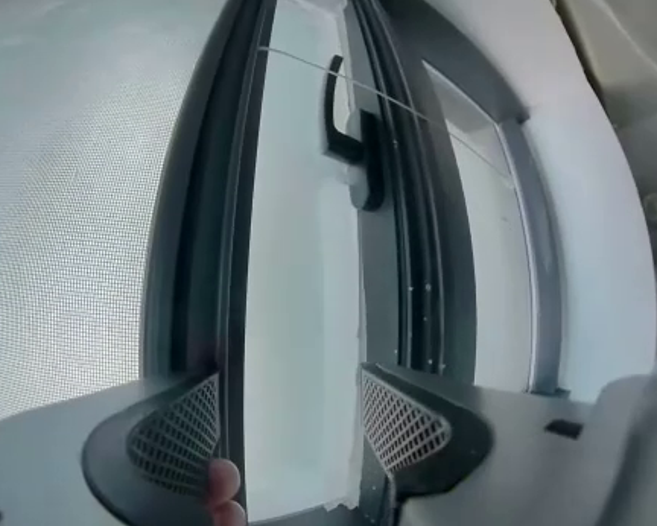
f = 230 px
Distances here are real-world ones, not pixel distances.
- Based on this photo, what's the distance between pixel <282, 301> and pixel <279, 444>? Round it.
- 13 cm
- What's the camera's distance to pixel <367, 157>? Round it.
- 22 cm
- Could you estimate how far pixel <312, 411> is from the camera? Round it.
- 19 cm
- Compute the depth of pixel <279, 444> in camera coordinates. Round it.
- 17 cm
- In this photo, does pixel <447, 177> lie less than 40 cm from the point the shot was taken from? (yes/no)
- yes
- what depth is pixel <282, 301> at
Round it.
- 19 cm
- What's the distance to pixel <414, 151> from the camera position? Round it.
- 21 cm
